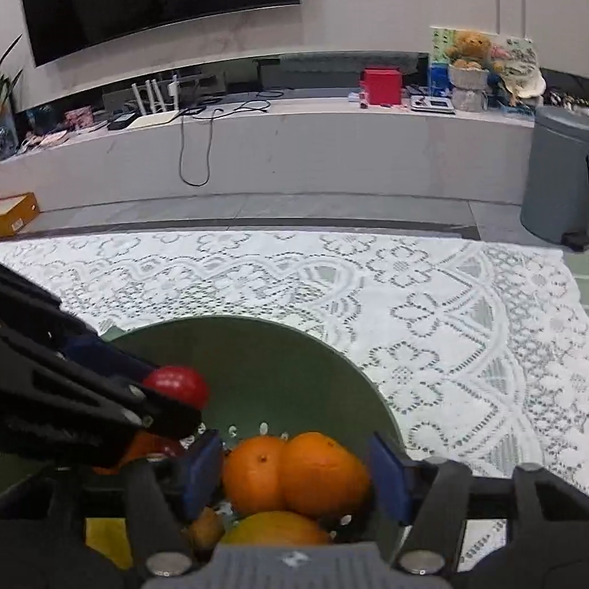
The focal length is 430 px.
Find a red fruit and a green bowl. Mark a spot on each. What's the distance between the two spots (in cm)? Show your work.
Red fruit: at (180, 382), depth ≈ 19.8 cm
Green bowl: at (272, 379), depth ≈ 24.5 cm
Gap in the image plane ≈ 4.1 cm
Depth gap = 24.5 − 19.8 = 4.7 cm
Straight-line distance = √(gap in the image plane² + depth gap²) = √(4.1² + 4.7²) = 6.2 cm
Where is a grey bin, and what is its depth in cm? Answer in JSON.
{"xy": [569, 143], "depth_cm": 95.2}
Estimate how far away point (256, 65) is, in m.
1.465
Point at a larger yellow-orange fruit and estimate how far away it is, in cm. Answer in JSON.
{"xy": [324, 481], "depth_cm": 17.9}
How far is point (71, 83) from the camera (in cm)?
154.5
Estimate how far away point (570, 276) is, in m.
0.368
